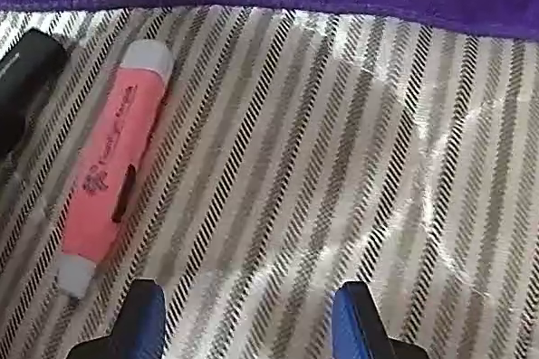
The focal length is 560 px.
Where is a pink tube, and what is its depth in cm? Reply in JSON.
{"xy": [109, 165], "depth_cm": 16.6}
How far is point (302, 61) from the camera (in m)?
0.182
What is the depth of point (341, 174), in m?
0.162
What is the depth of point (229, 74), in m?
0.185
